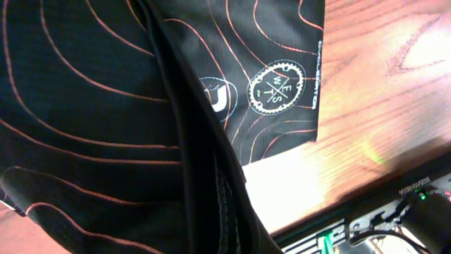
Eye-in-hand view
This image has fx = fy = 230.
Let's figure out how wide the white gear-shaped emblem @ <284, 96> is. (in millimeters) roughly 46 millimeters
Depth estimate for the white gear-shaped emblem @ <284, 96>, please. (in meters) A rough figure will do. Roughly 0.18 meters from the viewpoint.
